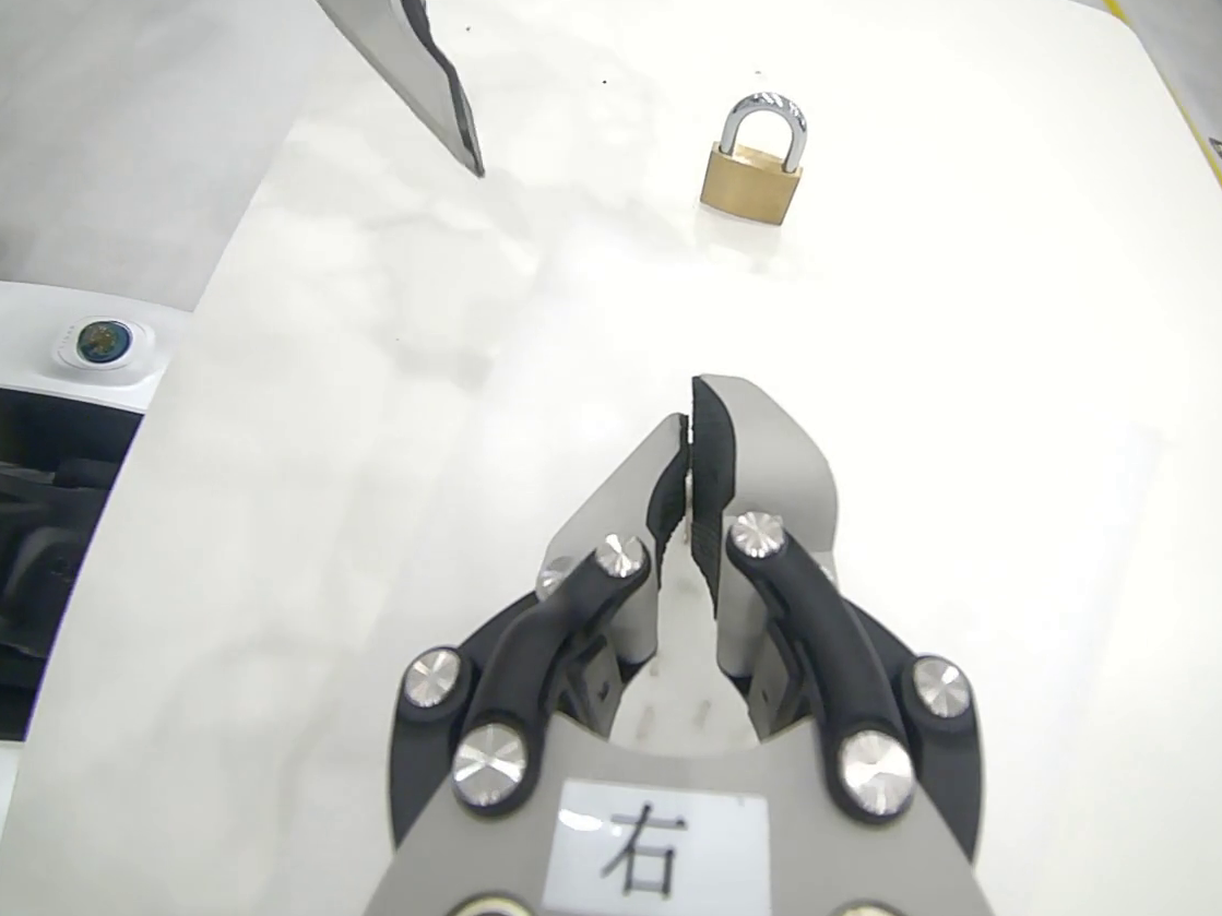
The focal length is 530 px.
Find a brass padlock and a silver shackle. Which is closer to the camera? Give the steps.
Brass padlock: at (747, 183), depth: about 25.1 cm
Silver shackle: at (775, 103), depth: about 21.6 cm
Compare the depths: 21.6 < 25.1
Closer: silver shackle
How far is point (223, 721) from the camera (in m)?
0.152
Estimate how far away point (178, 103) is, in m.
1.108
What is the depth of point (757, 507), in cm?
9.4
